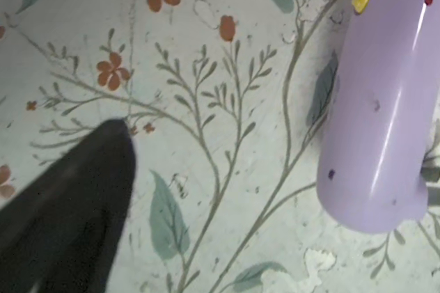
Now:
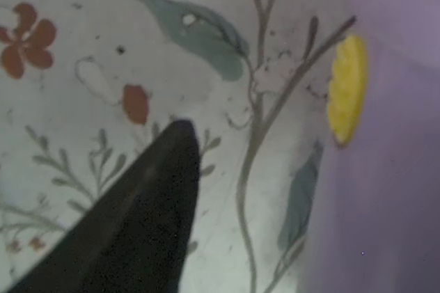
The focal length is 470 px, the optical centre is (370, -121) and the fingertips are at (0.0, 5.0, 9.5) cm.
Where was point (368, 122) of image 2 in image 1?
out of view
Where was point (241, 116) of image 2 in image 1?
[290, 36]
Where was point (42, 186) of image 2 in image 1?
[159, 85]
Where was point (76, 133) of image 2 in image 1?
[187, 47]
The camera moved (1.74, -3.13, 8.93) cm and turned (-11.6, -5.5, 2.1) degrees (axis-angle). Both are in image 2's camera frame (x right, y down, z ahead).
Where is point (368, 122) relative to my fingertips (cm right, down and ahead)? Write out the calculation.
In image 1: out of view, so can't triangulate
Estimated depth ≈ 7.0 cm
Right of the camera ≈ 0.0 cm
Down from the camera ≈ 3.4 cm
From the fingertips = (right, down, depth) - fingertips = (0.0, 3.4, 7.0) - (0.0, 5.0, 9.5) = (0.0, -1.6, -2.5) cm
Would closing now pinch that exact spot? no
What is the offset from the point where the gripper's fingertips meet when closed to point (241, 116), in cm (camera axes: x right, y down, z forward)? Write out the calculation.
In image 1: (290, 36)
Lens distortion: small
With the camera's turn undone = (290, 36) rotated by (11.6, 5.5, -2.1) degrees = (342, -64)
Disparity in y = -64 - 116 = -180 px
Pixels from centre = -64 - (-121) = 57 px
Depth = (focal length * move down - pixels from centre * move ahead) / disparity = (470 * (-3.13) - 57 * 8.93) / (-180) = (-1471.1 - 509.01) / (-180) = -1980.11 / (-180) = 11.0 cm
Right of the camera ≈ -3.0 cm
Down from the camera ≈ 5.2 cm
From the fingertips = (right, down, depth) - fingertips = (-3.0, 5.2, 11.0) - (0.0, 5.0, 9.5) = (-3.0, 0.2, 1.5) cm
Would closing now pinch that exact spot? maybe
